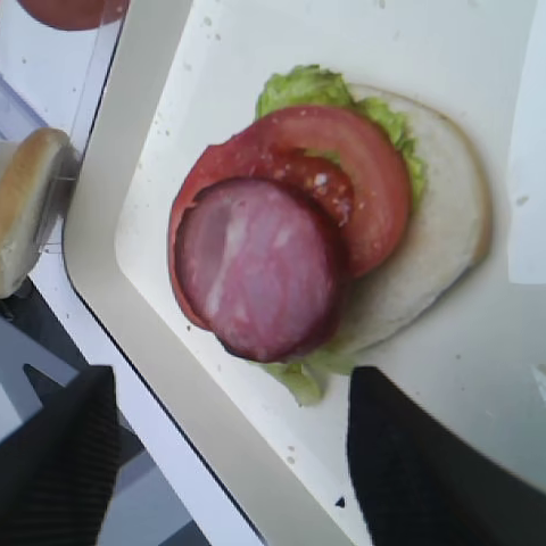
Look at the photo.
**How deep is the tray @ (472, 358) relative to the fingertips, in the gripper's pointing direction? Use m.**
0.04 metres.

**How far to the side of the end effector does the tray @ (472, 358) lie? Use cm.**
Right 7 centimetres.

